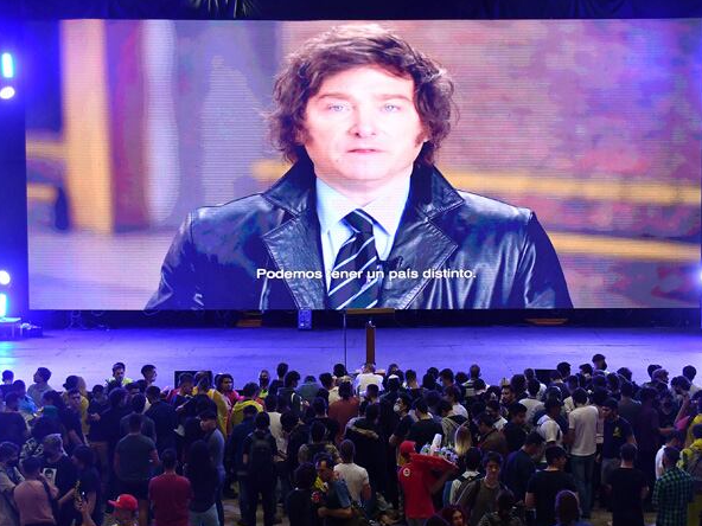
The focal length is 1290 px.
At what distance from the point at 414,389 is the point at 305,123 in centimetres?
906

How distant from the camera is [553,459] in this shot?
9273 millimetres

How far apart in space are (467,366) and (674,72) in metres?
6.61

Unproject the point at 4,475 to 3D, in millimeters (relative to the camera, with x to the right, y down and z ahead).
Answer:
(-2578, 1584, 9650)

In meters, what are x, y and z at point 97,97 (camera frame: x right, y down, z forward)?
(-4.26, -2.78, 21.93)

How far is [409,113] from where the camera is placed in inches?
845

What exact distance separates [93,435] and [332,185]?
10093mm

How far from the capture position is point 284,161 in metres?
21.7

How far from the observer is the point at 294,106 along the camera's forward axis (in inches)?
851

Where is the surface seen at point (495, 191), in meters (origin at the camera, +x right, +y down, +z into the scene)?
(2.43, -1.21, 21.68)

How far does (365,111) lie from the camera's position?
21437mm

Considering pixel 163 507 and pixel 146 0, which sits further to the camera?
pixel 146 0

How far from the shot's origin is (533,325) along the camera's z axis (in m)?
24.4

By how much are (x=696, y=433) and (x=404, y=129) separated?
12.1 metres

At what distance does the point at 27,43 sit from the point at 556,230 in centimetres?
947

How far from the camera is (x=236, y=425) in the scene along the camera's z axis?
470 inches

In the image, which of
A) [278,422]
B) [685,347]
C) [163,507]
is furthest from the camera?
[685,347]

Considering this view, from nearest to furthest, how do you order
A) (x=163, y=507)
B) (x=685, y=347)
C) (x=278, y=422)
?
(x=163, y=507), (x=278, y=422), (x=685, y=347)

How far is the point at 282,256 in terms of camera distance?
71.3ft

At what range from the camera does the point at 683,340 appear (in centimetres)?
2216

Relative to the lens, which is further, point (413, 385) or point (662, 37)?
point (662, 37)

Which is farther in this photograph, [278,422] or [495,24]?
[495,24]

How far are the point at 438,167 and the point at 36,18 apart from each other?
23.6ft
